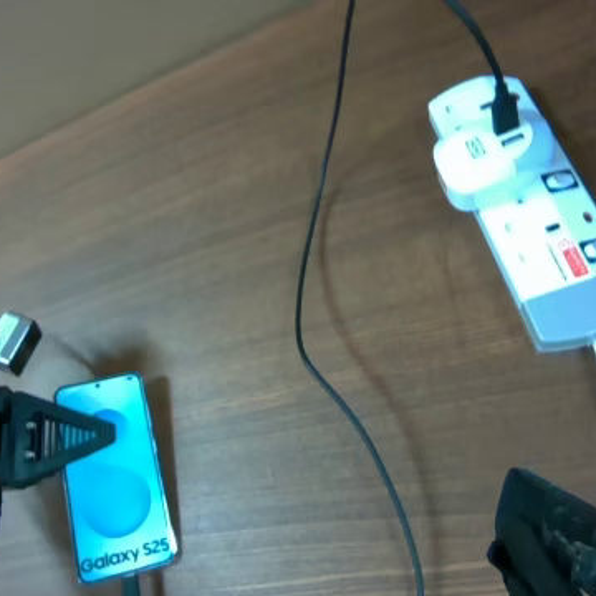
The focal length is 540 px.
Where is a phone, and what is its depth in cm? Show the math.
Position in the image: (123, 532)
Edge pixels: (64, 487), (160, 467)
Span in pixels = √((160 − 64)² + (487 − 467)²) = 98 px
Real span ≈ 7.2 cm
Distance = focal length × real span / span in pixels = 540 × 7.2 / 98 = 39.7 cm
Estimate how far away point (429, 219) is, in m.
0.398
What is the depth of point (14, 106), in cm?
60.0
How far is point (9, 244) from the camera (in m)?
0.596
